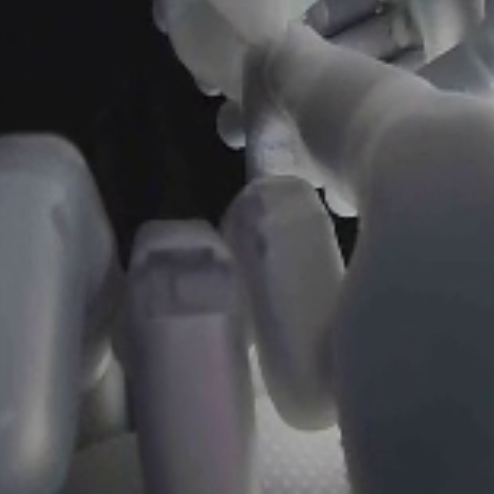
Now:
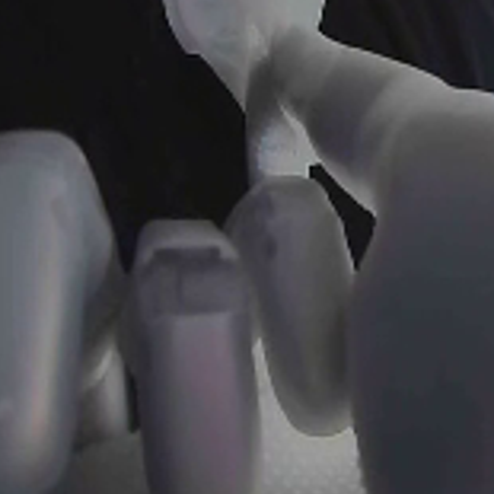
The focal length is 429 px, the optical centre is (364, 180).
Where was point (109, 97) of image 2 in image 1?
[119, 119]
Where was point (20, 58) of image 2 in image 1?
[30, 68]
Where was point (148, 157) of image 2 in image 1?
[153, 187]
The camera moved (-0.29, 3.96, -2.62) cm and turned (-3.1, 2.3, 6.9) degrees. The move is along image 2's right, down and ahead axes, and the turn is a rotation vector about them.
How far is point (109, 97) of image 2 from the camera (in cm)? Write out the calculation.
In image 1: (119, 119)
Lens distortion: too large to triangulate
Depth ≈ 51.0 cm
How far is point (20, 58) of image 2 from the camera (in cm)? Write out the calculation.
In image 1: (30, 68)
Lens distortion: too large to triangulate
Depth ≈ 41.5 cm
